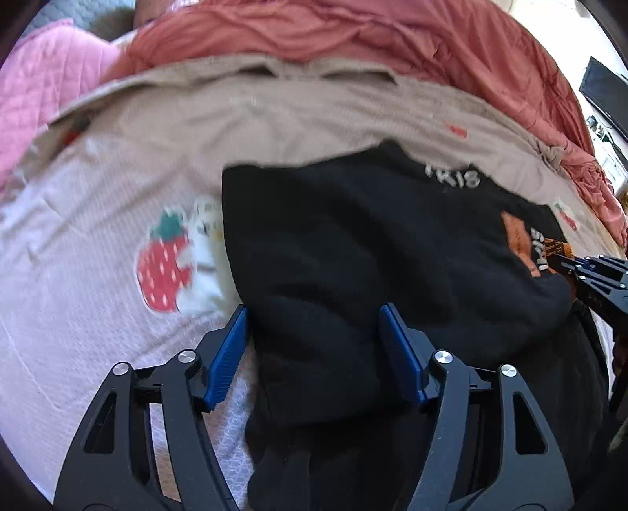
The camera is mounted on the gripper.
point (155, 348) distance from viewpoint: 4 inches
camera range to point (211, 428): 3 inches
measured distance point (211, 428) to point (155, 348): 2 inches
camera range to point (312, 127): 9 inches
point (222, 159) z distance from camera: 7 inches
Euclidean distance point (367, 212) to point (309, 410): 4 inches
